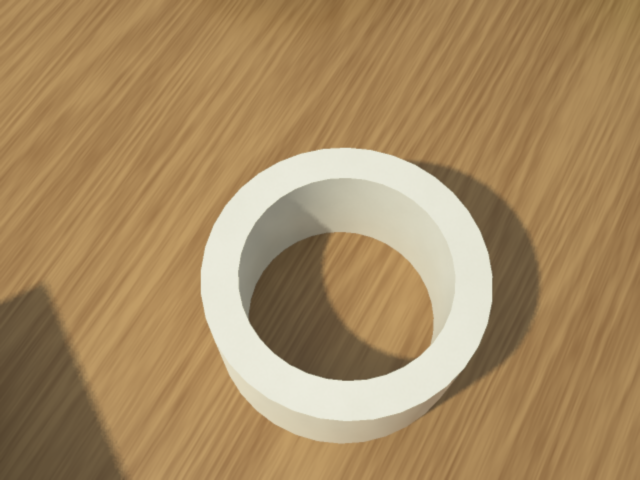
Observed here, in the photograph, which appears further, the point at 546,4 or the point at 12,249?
the point at 546,4

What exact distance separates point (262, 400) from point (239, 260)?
0.049m

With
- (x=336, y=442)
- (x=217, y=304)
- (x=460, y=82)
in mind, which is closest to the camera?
(x=217, y=304)

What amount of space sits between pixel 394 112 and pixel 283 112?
52 mm

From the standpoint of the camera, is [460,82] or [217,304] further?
[460,82]

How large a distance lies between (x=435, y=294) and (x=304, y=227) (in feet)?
0.197

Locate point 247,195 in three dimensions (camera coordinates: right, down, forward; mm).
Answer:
(-27, -16, 265)

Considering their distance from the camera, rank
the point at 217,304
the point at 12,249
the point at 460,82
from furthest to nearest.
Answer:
the point at 460,82
the point at 12,249
the point at 217,304

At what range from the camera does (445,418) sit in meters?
0.280

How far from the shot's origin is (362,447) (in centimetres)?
27.5

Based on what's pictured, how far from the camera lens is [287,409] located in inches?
9.30

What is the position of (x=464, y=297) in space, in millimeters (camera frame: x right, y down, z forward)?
(50, 20, 250)

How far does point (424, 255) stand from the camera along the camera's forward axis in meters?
0.288

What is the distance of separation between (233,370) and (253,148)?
120 mm

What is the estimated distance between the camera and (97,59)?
1.139ft

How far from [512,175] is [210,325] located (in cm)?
15.8

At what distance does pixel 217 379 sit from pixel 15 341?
0.083 metres

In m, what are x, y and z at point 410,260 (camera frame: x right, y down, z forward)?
(0.038, 0.009, 0.305)

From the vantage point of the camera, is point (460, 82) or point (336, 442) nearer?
point (336, 442)

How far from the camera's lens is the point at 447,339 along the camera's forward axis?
0.243 m

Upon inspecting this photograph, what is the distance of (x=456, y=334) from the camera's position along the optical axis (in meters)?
0.244

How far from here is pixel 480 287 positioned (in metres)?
0.251

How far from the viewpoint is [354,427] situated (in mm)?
244
